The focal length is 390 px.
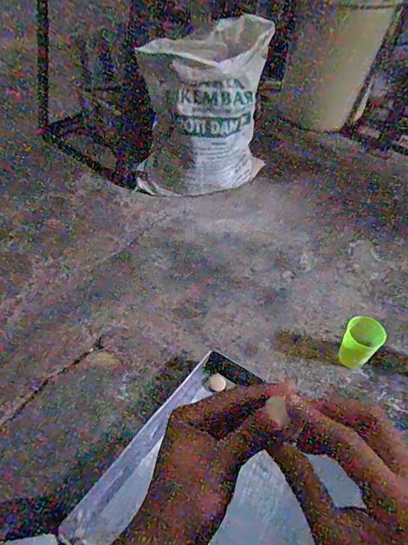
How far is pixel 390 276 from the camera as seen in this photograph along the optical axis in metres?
1.055

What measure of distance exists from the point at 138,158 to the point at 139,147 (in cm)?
3.1

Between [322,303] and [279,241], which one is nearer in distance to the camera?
[322,303]

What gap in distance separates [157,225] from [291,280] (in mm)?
419

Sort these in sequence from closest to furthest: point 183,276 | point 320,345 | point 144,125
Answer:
point 320,345 → point 183,276 → point 144,125

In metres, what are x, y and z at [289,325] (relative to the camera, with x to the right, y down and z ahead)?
(0.205, 0.128, 0.944)

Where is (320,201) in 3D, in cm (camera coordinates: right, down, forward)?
(37.0, -22.4, 124.9)

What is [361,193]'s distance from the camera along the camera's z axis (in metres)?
1.273

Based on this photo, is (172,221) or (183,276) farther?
(172,221)

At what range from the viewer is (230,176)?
1.232m

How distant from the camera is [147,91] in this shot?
1088mm

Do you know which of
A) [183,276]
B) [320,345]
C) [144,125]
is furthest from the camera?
[144,125]

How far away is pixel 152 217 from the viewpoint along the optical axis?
3.881 feet

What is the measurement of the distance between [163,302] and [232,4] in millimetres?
849

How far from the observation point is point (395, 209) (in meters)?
1.231

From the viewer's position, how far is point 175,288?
99.2cm

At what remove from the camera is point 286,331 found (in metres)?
0.935

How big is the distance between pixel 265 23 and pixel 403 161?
0.709 metres

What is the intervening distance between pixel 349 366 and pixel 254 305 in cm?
25.4

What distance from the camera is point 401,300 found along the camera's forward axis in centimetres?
99.6

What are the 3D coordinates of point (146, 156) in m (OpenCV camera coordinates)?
(-0.172, -0.347, 1.183)

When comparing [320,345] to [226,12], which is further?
[226,12]

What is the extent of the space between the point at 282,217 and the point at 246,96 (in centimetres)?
36.3
